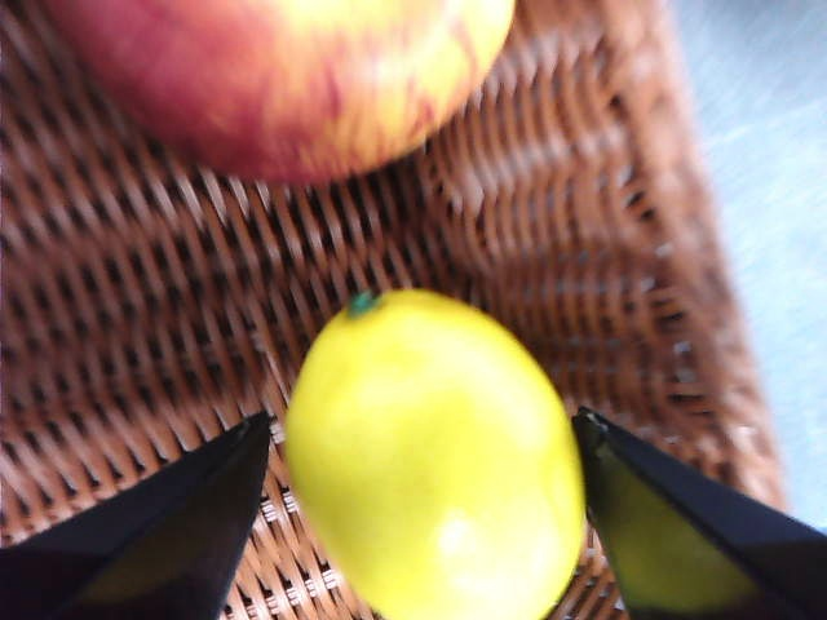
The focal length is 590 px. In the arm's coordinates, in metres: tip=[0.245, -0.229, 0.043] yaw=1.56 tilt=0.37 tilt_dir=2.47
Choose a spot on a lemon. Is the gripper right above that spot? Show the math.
Lemon: pixel (433, 457)
Spot straight below the gripper: (422, 429)
Offset right in the image ~ -0.004 m
Offset up in the image ~ 0.003 m
Image right, in the arm's axes = (cos(yaw), sin(yaw)) = (cos(1.56), sin(1.56)) = (0.011, 1.000)
Image up, in the arm's axes = (-sin(yaw), cos(yaw)) = (-1.000, 0.011)
Move = offset right * image right + offset up * image up = -0.004 * (0.011, 1.000) + 0.003 * (-1.000, 0.011) = (-0.003, -0.004) m
Goal = tip + move = (0.245, -0.229) + (-0.003, -0.004) = (0.242, -0.233) m
Distance to move = sqrt((-0.003)**2 + (-0.004)**2) = 0.005 m
Lined up (within 0.02 m)? 0.005 < 0.02, so yes
